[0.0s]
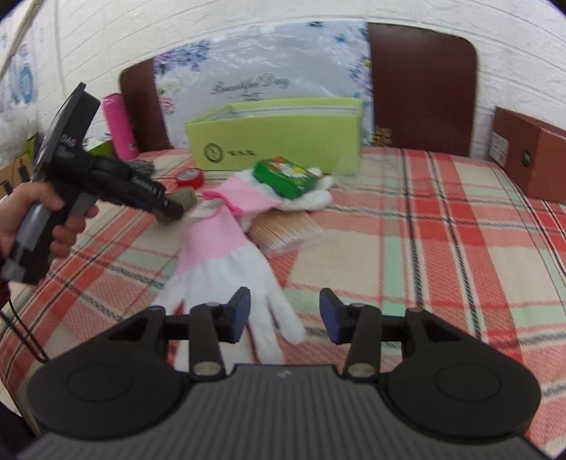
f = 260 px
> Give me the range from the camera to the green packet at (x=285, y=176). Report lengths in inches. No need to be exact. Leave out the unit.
12
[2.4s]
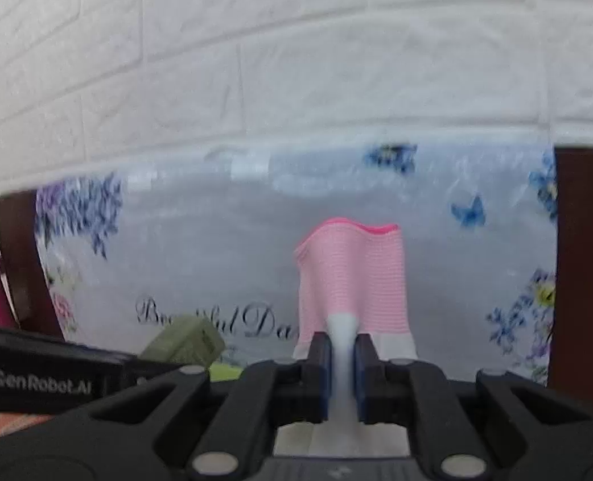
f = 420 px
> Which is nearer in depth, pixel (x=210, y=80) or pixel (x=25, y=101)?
pixel (x=210, y=80)
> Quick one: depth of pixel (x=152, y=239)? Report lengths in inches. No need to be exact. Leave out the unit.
13
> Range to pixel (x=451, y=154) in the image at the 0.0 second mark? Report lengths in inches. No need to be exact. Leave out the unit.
17
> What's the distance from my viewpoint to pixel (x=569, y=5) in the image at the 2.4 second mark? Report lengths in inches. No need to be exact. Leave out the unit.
7
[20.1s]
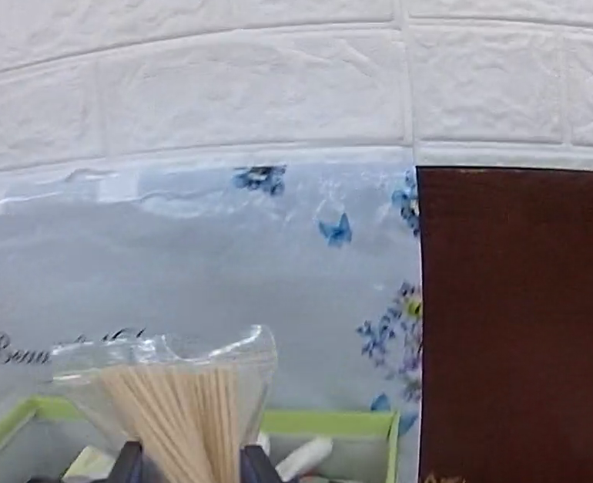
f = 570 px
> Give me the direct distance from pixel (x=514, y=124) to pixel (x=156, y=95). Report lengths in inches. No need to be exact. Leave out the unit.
9
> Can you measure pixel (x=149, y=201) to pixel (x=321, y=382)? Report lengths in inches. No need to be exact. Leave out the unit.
6
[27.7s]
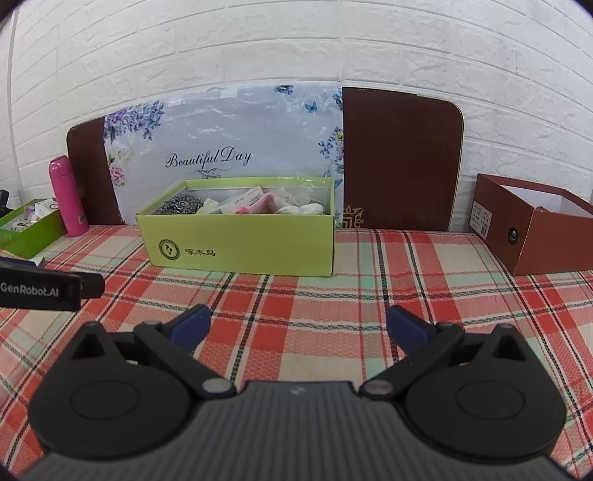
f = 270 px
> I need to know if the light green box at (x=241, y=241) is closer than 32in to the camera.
Yes
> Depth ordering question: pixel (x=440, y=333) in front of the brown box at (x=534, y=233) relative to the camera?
Yes
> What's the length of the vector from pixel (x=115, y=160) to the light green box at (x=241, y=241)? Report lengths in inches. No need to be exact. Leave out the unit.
15
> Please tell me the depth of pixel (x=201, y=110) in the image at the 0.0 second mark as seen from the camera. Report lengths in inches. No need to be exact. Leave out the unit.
21
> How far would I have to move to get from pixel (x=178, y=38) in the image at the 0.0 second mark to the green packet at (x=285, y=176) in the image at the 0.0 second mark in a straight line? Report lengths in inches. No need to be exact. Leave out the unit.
19
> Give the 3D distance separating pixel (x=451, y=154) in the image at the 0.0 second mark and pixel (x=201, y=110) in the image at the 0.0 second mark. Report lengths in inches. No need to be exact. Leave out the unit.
21
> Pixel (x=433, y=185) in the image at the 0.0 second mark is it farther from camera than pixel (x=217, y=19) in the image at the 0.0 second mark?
No
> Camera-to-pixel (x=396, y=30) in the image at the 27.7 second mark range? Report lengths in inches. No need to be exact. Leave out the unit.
14
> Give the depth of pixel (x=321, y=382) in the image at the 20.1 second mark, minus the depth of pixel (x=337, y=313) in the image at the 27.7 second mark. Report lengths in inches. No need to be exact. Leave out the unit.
2
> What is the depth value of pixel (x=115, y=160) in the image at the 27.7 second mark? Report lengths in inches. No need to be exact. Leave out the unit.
19
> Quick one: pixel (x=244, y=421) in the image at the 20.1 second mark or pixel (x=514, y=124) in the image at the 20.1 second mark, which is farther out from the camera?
pixel (x=514, y=124) in the image at the 20.1 second mark
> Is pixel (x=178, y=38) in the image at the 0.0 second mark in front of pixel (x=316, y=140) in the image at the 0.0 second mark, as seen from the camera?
No
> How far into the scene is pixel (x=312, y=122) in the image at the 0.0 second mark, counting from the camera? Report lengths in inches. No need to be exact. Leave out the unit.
13
